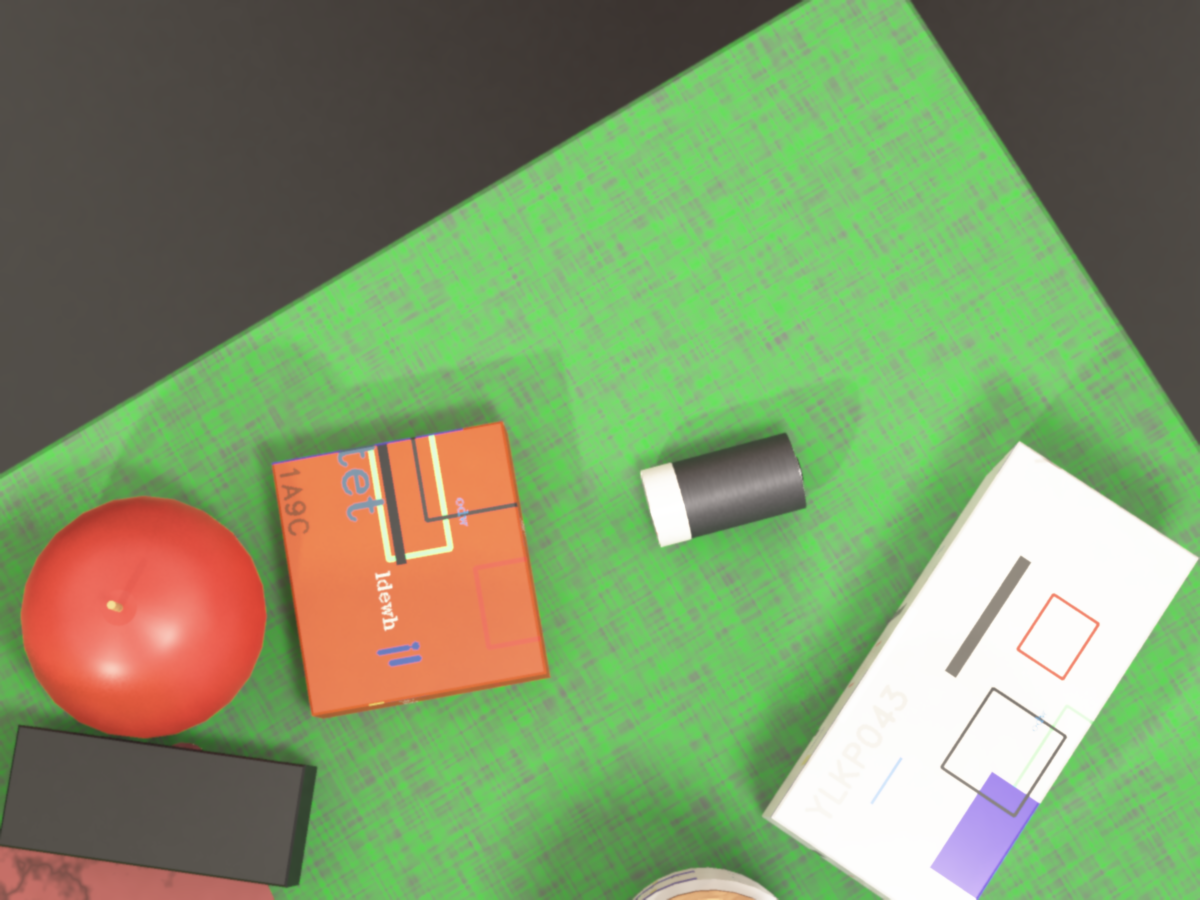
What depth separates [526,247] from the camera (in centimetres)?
81.2

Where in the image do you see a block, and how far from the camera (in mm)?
(158, 806), 760 mm

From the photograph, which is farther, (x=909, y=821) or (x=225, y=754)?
(x=225, y=754)

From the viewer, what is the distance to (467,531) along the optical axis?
77.2 cm

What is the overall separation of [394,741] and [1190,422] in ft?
3.219

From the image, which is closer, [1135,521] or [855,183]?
[1135,521]

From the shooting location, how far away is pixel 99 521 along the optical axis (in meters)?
0.743

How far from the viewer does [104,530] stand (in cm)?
73.8

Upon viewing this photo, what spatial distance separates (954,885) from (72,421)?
108.3 cm

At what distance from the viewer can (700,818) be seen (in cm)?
78.2

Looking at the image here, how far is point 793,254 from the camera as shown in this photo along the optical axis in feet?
2.655

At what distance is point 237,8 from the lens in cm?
170.4

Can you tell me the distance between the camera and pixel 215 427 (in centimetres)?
80.6

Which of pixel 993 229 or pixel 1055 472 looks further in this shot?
pixel 993 229

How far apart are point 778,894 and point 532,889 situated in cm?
8.0

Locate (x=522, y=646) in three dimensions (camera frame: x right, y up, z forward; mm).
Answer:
(-25, -63, 766)

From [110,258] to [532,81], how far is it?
323 mm

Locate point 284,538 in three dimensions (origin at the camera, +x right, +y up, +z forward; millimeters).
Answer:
(-102, -29, 774)

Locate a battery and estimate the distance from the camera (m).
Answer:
(724, 489), 0.772 m
